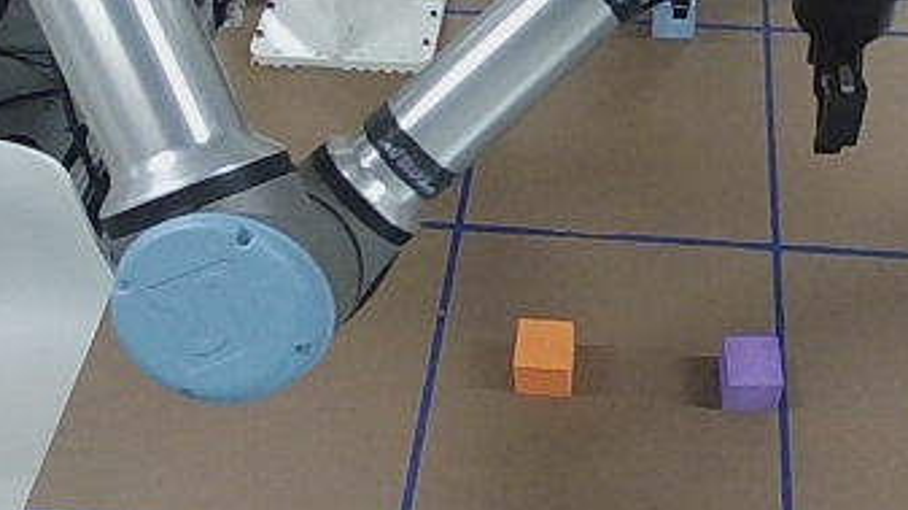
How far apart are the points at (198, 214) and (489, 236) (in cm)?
69.4
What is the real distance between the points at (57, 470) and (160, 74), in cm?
67.0
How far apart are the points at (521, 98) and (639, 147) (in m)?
0.62
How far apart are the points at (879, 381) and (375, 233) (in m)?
0.65
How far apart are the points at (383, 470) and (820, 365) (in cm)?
50.0
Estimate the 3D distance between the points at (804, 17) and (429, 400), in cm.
61.8
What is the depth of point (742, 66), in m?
1.41
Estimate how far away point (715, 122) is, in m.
1.35
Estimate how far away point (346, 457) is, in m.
1.07
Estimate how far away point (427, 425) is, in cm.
109.4
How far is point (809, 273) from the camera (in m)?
1.22
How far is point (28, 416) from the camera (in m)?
1.53
